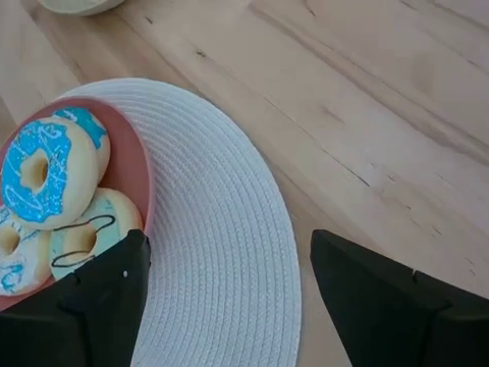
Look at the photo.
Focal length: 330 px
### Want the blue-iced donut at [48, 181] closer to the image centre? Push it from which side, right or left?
Left.

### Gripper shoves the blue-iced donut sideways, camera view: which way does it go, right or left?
Left.

